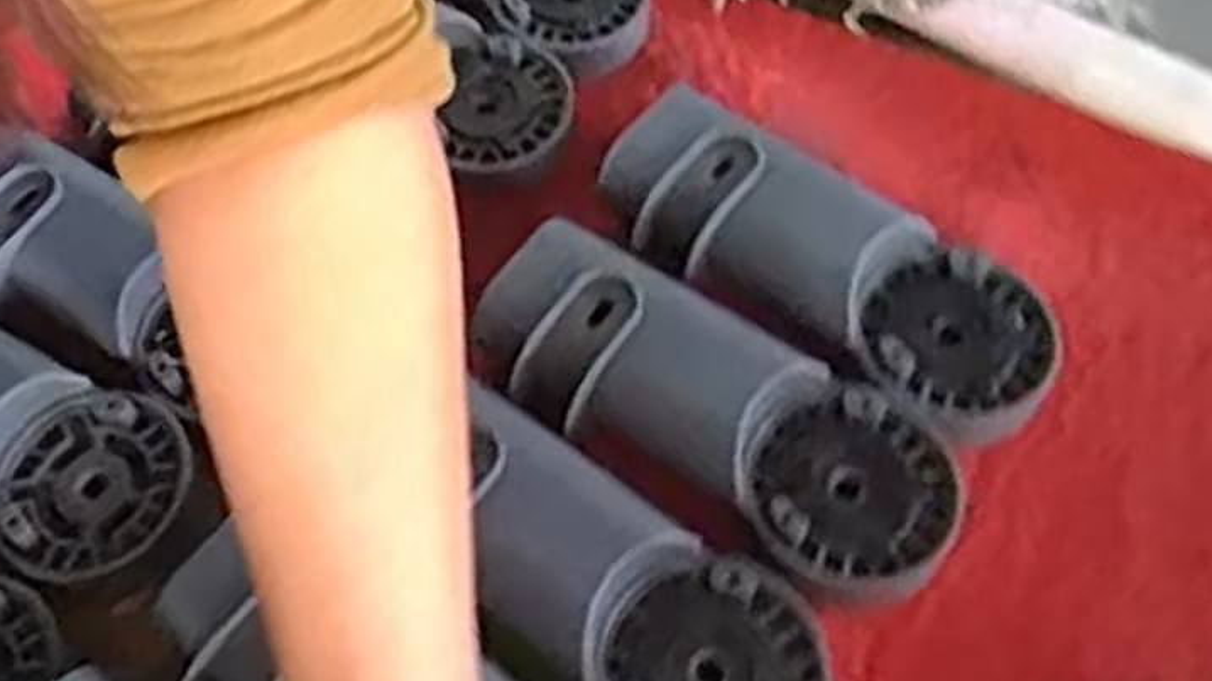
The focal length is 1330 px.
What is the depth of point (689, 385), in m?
0.42
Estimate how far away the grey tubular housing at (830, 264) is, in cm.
46.7
